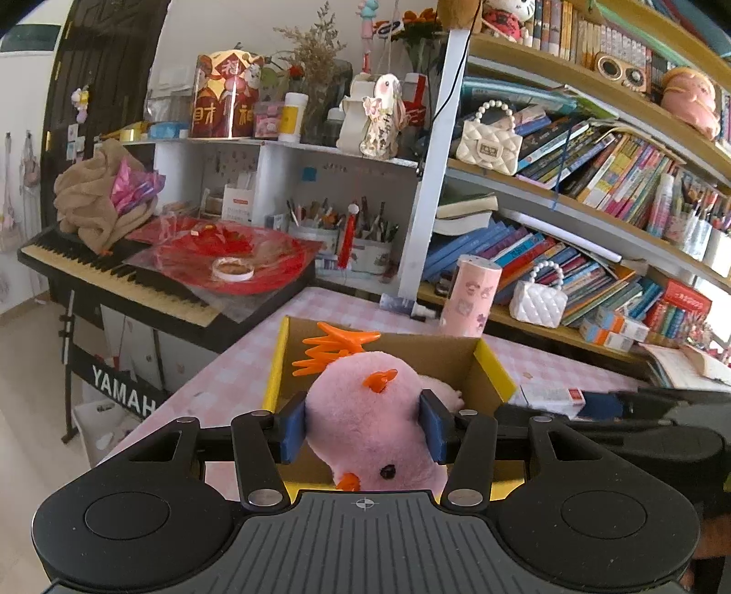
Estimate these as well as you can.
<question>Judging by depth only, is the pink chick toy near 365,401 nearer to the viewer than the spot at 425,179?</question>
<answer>yes</answer>
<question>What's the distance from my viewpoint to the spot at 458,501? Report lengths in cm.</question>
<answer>That's 5.9 cm.</answer>
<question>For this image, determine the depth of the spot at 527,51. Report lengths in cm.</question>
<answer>About 47.5 cm.</answer>
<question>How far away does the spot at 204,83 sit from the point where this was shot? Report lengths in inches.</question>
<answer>Its depth is about 24.2 in.</answer>
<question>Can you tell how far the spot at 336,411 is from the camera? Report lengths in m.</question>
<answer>It's about 0.119 m away.</answer>
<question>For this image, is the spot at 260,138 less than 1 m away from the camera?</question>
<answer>yes</answer>
